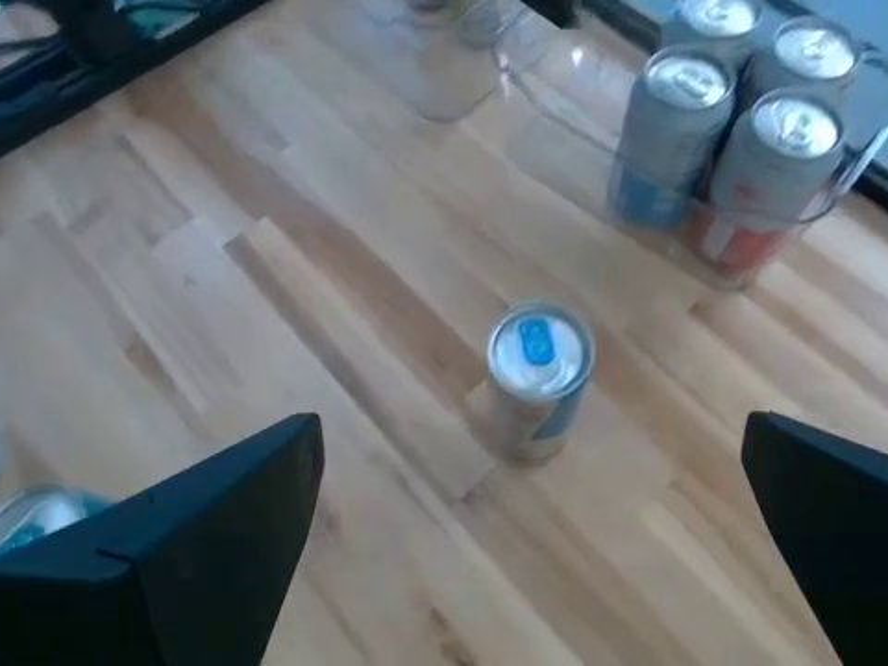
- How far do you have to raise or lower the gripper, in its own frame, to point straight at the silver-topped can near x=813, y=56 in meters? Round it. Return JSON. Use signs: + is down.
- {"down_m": -0.09}
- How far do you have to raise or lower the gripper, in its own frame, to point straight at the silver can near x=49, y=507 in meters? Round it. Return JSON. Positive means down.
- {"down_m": 0.11}
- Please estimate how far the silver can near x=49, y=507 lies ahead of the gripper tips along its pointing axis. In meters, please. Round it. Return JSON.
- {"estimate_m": 0.13}
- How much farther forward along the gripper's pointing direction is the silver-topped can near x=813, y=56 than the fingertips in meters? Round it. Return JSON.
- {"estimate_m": 0.32}
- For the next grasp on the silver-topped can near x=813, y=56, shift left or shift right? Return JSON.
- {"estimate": "right"}
